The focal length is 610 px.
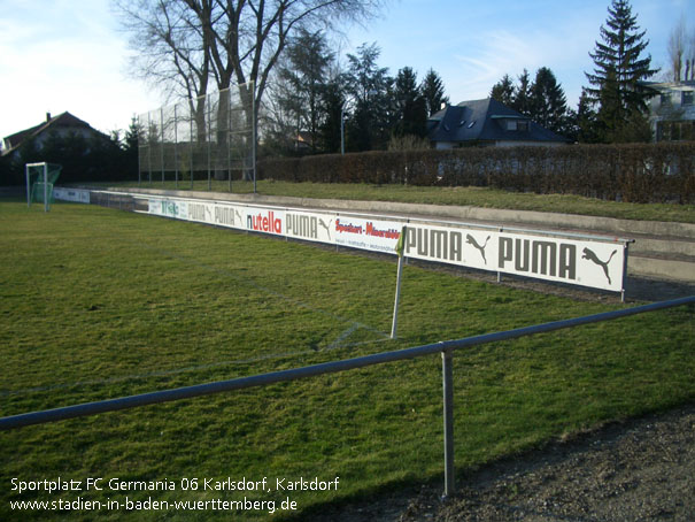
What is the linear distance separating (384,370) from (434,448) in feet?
6.78

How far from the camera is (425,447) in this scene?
15.0 feet

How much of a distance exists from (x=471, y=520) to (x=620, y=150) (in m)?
18.2

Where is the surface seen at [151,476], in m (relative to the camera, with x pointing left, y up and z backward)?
(1.36, -1.49, -4.21)

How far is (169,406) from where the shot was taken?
559cm

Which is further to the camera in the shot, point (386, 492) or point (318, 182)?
point (318, 182)

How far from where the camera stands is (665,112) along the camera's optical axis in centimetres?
5009

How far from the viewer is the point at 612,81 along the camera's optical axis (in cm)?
5619

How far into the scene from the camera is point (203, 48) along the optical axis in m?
48.5

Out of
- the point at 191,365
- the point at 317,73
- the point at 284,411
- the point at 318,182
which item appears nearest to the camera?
the point at 284,411

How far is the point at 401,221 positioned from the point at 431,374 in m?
7.64

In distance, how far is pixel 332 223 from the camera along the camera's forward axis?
53.1 feet

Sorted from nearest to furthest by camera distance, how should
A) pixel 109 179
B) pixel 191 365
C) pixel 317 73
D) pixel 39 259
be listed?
pixel 191 365, pixel 39 259, pixel 317 73, pixel 109 179

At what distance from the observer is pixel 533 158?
22.9 metres

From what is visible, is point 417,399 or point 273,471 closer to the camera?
point 273,471

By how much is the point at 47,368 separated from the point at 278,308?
3.75 m

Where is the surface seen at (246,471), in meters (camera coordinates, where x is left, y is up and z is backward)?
(0.70, -1.46, -4.23)

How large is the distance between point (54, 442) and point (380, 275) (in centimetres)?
859

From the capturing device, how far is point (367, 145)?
64.7 metres

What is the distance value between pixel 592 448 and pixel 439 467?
1.21m

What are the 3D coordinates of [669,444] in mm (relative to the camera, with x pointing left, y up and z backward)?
(-2411, -1373, -4570)

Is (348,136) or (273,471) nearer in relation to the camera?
(273,471)

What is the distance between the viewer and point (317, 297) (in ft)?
34.8
